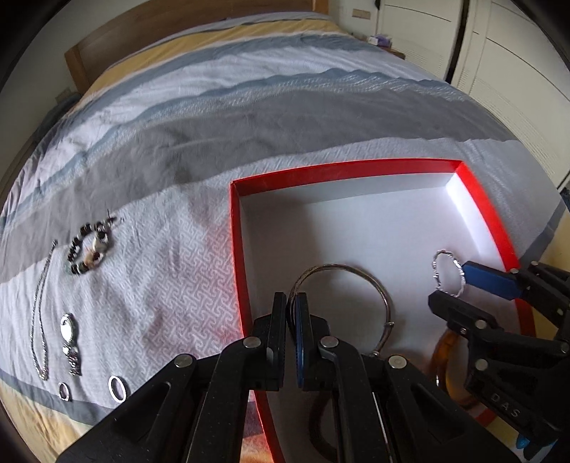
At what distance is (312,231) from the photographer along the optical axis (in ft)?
0.521

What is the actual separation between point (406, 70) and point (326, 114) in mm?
470

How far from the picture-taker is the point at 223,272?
144mm

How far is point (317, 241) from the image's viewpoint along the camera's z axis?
155 mm

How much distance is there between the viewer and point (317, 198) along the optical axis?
164 mm

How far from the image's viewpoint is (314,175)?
14.5 centimetres

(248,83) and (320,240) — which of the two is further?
(248,83)

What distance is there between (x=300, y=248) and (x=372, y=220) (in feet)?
0.199

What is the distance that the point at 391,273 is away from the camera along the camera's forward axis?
14.4 cm

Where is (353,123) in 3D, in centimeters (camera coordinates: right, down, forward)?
(7.7, -14.4, 23.0)

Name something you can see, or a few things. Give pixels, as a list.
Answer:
- headboard [107, 39]

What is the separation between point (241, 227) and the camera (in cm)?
13.9

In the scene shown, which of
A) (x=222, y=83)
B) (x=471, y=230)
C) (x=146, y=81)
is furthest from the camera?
(x=146, y=81)

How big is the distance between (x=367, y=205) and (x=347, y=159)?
0.187ft

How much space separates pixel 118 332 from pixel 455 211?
30.8cm

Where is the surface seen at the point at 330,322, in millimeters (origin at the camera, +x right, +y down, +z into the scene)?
(26, 50, 131)

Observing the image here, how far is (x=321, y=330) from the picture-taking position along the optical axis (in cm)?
9.0

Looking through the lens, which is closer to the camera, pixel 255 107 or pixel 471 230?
pixel 471 230
